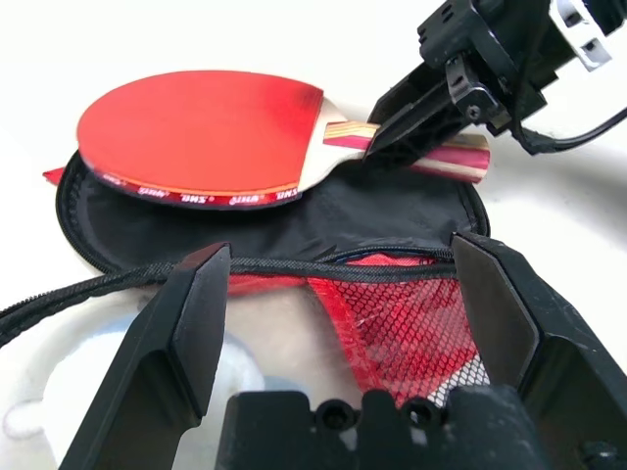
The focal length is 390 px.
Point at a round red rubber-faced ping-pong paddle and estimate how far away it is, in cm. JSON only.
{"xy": [200, 133], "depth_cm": 25.7}
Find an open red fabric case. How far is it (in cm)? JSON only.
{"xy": [294, 220], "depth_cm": 25.4}
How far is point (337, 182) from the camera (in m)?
0.27
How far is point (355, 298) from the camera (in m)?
0.21
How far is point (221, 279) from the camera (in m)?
0.12
